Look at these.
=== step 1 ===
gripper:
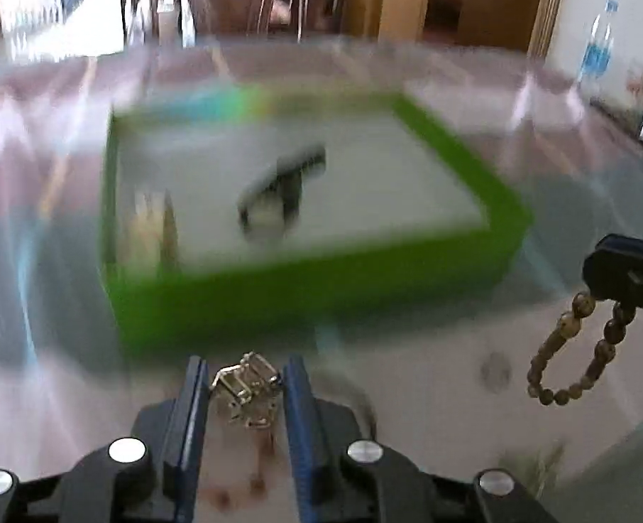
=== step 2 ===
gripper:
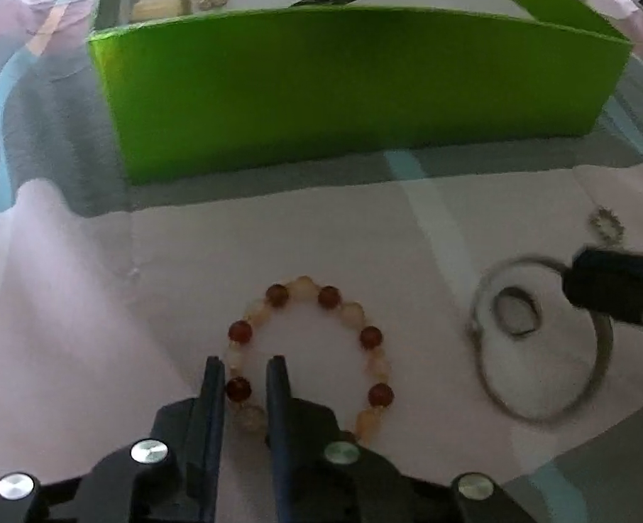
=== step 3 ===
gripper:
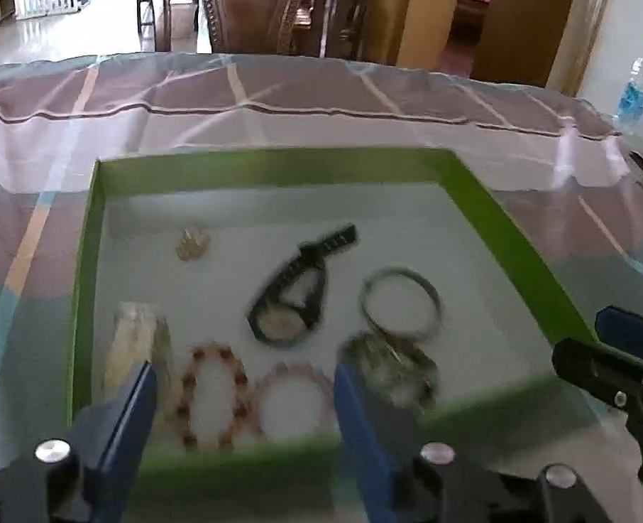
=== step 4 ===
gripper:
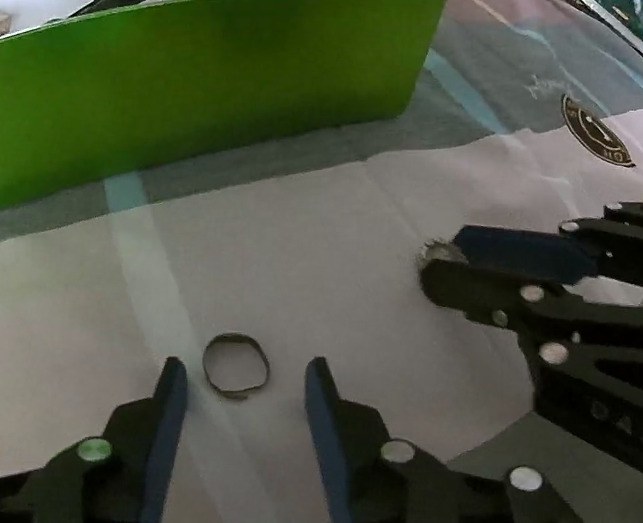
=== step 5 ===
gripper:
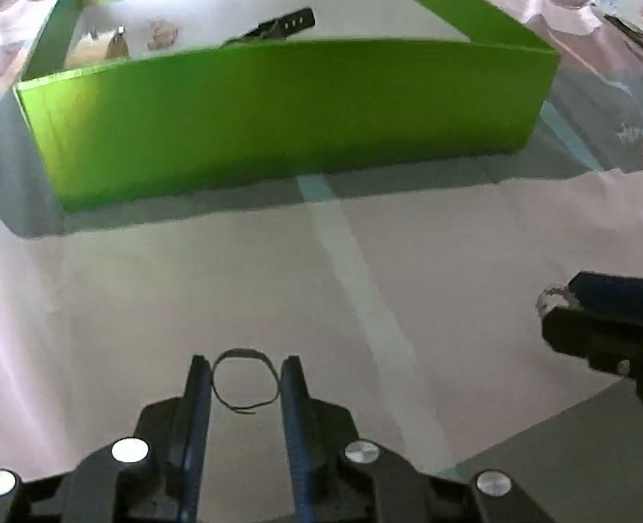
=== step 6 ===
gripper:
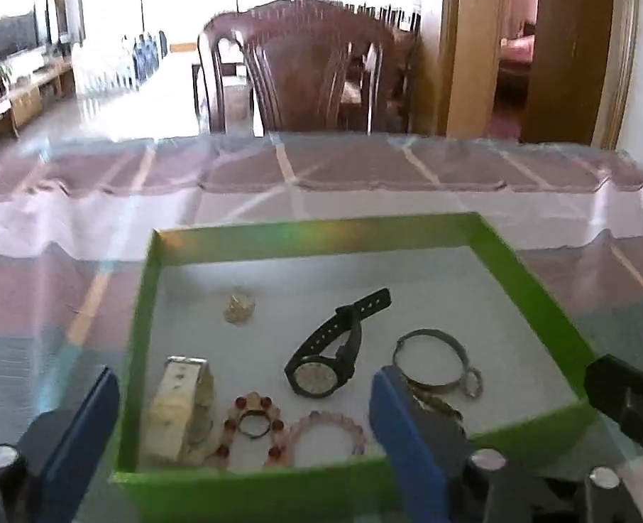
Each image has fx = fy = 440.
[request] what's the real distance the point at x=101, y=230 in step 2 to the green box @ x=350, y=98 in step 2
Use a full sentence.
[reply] The Euclidean distance from the point at x=101, y=230 in step 2 to the green box @ x=350, y=98 in step 2 measures 11.3 centimeters.
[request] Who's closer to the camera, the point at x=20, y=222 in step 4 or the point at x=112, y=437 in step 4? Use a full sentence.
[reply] Comparing the point at x=20, y=222 in step 4 and the point at x=112, y=437 in step 4, the smaller distance from the camera belongs to the point at x=112, y=437 in step 4.
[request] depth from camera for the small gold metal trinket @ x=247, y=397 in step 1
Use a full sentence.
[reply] Seen from the camera, the small gold metal trinket @ x=247, y=397 in step 1 lies at a depth of 11.4 centimeters.
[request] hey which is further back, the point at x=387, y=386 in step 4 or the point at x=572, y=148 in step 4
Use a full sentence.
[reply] As for the point at x=387, y=386 in step 4 and the point at x=572, y=148 in step 4, the farther away is the point at x=572, y=148 in step 4.
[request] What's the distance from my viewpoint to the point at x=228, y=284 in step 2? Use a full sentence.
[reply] Looking through the camera, the point at x=228, y=284 in step 2 is about 15.1 centimeters away.
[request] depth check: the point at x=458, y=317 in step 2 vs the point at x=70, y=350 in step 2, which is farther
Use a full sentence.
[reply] Between the point at x=458, y=317 in step 2 and the point at x=70, y=350 in step 2, the object deeper in the scene is the point at x=458, y=317 in step 2.
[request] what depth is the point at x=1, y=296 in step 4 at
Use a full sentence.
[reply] The point at x=1, y=296 in step 4 lies at roughly 12.1 centimeters from the camera.
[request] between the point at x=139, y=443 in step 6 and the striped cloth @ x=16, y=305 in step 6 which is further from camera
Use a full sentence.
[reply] Comparing the striped cloth @ x=16, y=305 in step 6 and the point at x=139, y=443 in step 6, the more distant object is the striped cloth @ x=16, y=305 in step 6.
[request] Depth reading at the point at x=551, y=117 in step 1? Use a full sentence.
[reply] Measured from the camera, the point at x=551, y=117 in step 1 is 63.1 centimeters away.
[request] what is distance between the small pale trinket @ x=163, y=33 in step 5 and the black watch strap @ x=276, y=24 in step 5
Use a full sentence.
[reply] The small pale trinket @ x=163, y=33 in step 5 and the black watch strap @ x=276, y=24 in step 5 sit about 9.0 centimeters from each other.
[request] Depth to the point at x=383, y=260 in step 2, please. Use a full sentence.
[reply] The range from the camera to the point at x=383, y=260 in step 2 is 16.6 centimeters.
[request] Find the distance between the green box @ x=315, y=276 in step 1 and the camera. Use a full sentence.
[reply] From where the picture was taken, the green box @ x=315, y=276 in step 1 is about 23.4 centimeters away.
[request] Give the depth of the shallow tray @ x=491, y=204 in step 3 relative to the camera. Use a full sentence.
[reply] The range from the camera to the shallow tray @ x=491, y=204 in step 3 is 30.8 centimeters.
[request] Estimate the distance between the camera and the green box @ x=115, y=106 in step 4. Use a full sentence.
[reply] The depth of the green box @ x=115, y=106 in step 4 is 13.5 centimeters.
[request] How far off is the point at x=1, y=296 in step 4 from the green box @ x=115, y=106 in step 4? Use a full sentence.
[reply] The 3D distance between the green box @ x=115, y=106 in step 4 and the point at x=1, y=296 in step 4 comes to 8.0 centimeters.
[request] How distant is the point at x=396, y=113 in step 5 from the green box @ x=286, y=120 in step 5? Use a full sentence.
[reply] Going straight from the green box @ x=286, y=120 in step 5 to the point at x=396, y=113 in step 5 covers 5.7 centimeters.
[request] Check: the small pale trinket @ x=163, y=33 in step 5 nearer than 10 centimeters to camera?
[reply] nope
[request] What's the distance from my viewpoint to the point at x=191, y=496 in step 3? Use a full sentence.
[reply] The distance from the camera to the point at x=191, y=496 in step 3 is 19.1 centimeters.
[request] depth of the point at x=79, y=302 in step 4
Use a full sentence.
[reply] The range from the camera to the point at x=79, y=302 in step 4 is 12.9 centimeters.
